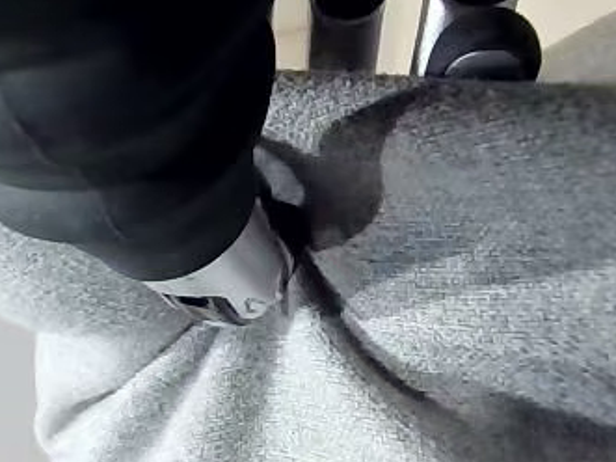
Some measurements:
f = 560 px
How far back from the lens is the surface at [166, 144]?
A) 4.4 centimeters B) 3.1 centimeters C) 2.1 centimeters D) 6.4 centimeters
D
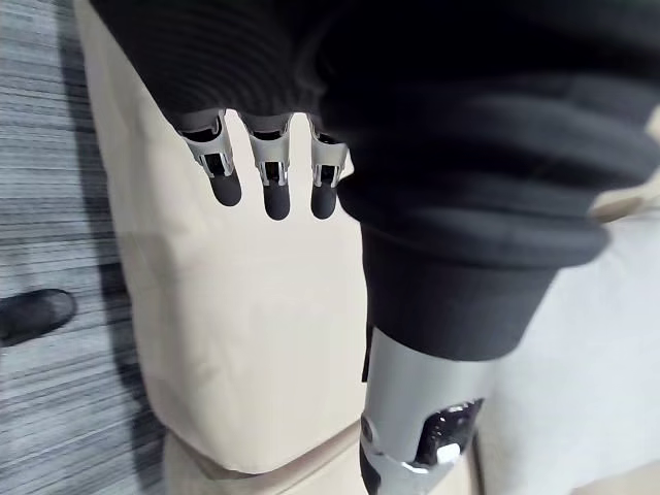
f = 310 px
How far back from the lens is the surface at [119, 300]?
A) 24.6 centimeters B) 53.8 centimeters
B
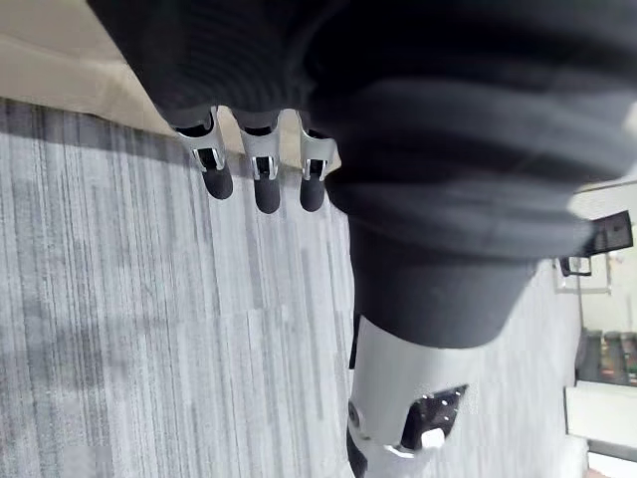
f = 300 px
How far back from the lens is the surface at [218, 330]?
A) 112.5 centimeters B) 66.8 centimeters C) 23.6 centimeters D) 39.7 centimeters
B
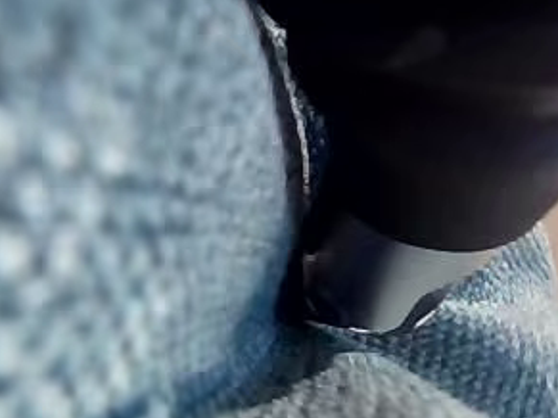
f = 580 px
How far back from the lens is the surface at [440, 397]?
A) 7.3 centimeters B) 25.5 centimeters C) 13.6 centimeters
A
